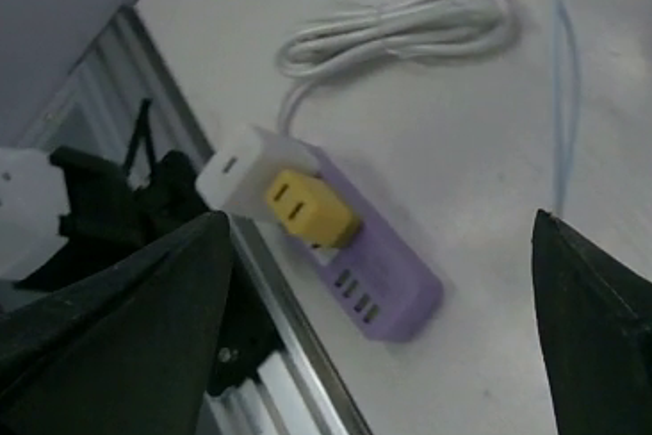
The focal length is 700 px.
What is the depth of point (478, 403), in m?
0.397
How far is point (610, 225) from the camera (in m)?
0.383
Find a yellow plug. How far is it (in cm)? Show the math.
Pixel: (310, 211)
Endpoints: (276, 176), (345, 245)
Apparent span = √((345 - 276)² + (245 - 176)²) = 98 px
Real span ≈ 6.0 cm
Distance from the camera = focal length × real span / apparent span = 700 × 6.0 / 98 = 42.9 cm
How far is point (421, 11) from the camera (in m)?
0.460
